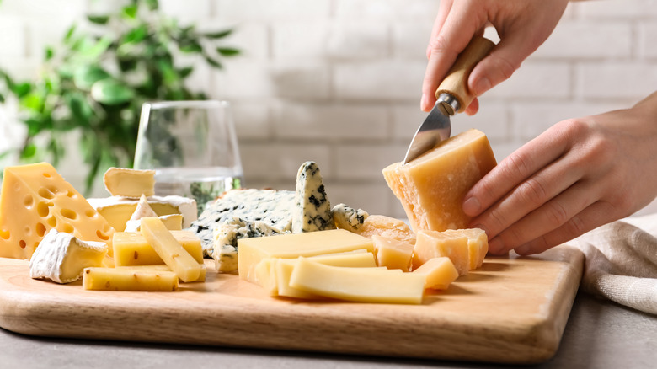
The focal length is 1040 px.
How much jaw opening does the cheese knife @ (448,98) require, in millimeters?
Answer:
Around 23 millimeters
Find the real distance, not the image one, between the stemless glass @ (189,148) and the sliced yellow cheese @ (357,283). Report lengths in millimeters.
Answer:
Around 330 millimeters
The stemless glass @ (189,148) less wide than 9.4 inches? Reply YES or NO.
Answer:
YES
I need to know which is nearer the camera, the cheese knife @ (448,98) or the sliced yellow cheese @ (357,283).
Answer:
The sliced yellow cheese
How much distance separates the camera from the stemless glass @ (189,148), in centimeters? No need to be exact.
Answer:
Around 88 centimeters
